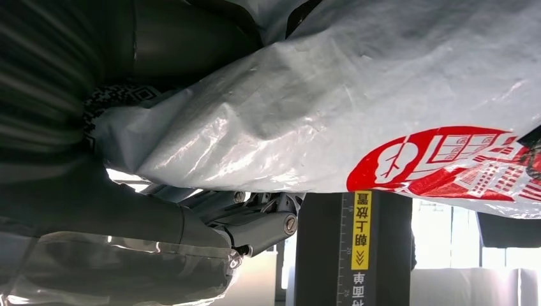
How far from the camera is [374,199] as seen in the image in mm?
338

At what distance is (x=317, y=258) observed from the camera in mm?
326

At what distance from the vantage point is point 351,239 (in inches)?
13.08

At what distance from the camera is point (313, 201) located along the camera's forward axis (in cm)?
33.0

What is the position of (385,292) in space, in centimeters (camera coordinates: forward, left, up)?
(33.5, -14.2, -16.7)

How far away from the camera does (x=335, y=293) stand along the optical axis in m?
0.33

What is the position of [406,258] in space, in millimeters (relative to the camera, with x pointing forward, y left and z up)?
(340, -170, -127)

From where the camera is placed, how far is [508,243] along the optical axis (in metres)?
0.48

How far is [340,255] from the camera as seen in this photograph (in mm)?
330

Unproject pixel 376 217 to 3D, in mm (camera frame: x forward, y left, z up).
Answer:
(337, -132, -75)

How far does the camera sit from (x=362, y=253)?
33.3 centimetres

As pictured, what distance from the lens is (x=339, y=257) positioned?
330 mm
